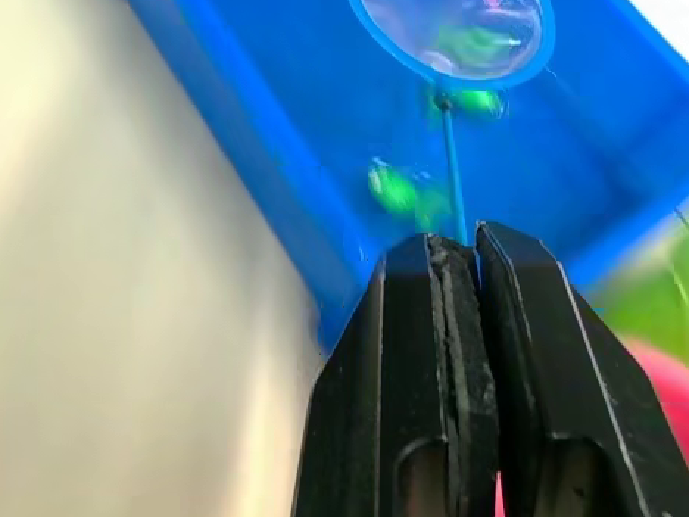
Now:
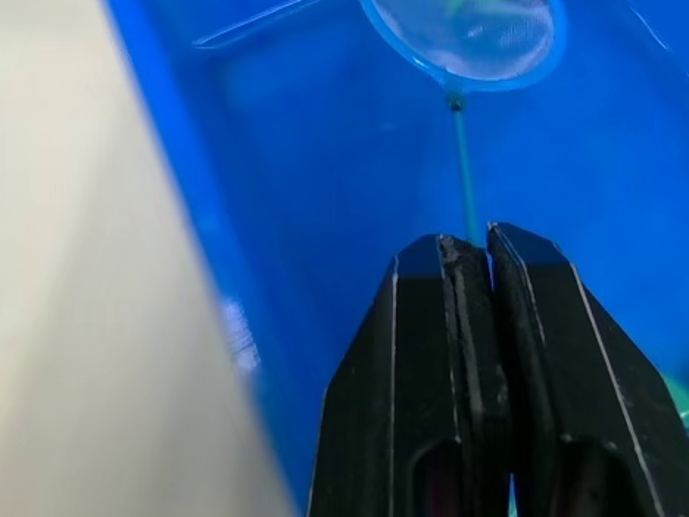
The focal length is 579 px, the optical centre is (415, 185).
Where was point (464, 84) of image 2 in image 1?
moved
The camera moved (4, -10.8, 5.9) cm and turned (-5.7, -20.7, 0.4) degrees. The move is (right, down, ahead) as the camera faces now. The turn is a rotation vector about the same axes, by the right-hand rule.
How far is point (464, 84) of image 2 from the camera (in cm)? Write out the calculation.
In image 1: it moved, so can't triangulate
Estimated depth ≈ 17.7 cm
